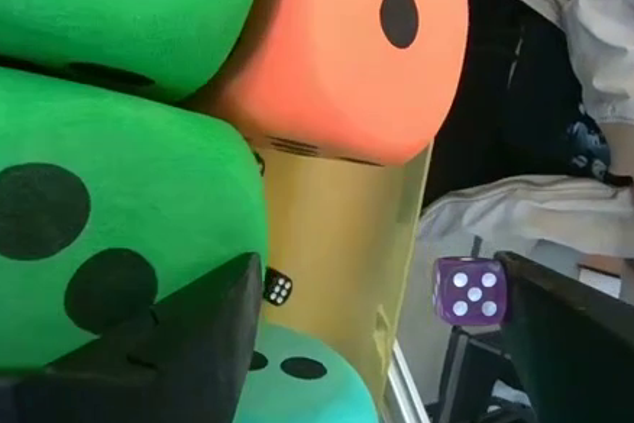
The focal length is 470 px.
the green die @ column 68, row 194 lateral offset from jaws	left by 6 cm
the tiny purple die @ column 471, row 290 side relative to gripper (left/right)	right
